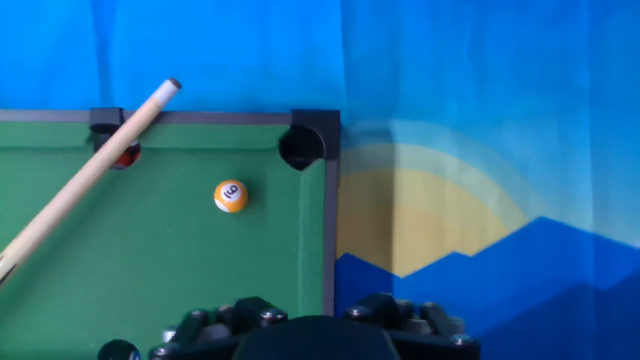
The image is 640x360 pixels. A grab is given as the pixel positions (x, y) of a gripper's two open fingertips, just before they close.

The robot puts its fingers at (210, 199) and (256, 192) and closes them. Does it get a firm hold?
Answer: Yes

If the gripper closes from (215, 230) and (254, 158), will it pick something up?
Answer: Yes

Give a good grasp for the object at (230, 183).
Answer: [[205, 194], [261, 193]]

